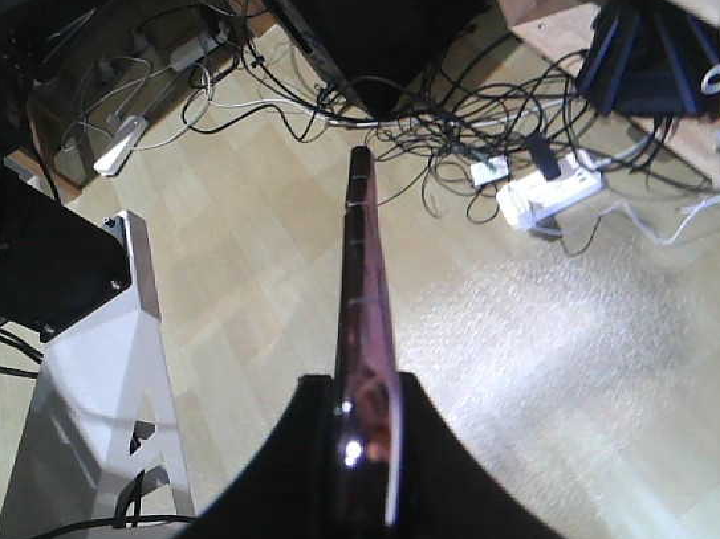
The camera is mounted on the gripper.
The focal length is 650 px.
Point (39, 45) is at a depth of 37 centimetres.
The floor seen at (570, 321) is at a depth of 113 centimetres.
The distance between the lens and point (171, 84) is 214 centimetres.
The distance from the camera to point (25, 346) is 62 centimetres.
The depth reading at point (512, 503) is 8 centimetres.
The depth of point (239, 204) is 167 centimetres.
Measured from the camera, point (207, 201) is 175 centimetres away.
